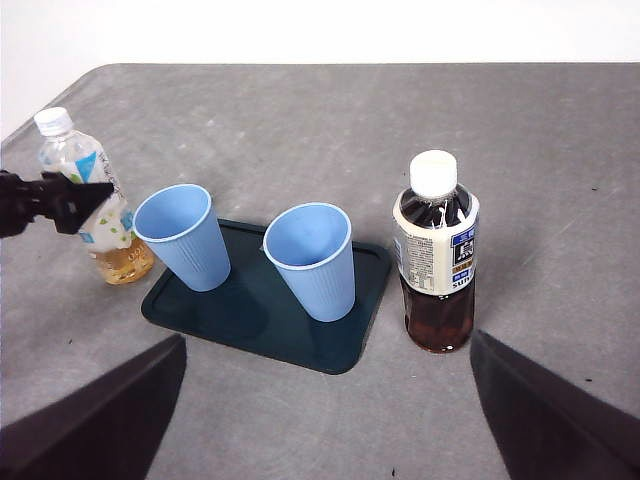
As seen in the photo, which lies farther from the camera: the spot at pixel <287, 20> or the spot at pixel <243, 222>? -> The spot at pixel <287, 20>.
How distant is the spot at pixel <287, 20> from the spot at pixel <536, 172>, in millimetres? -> 505 millimeters.
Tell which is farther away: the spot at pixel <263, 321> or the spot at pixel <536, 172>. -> The spot at pixel <536, 172>.
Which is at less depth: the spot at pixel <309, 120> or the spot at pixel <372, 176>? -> The spot at pixel <372, 176>.
